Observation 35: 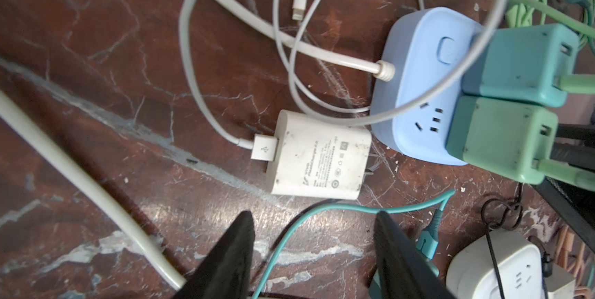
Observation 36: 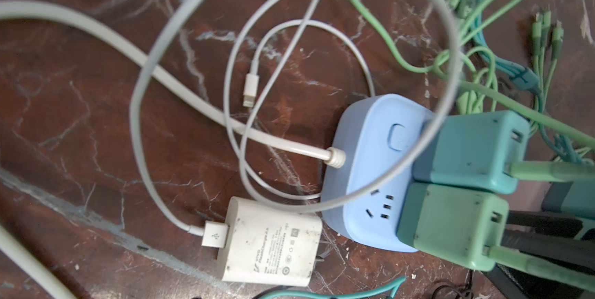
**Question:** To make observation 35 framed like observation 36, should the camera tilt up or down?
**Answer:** Up

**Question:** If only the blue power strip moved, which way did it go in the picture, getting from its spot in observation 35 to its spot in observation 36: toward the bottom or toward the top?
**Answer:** Toward the bottom

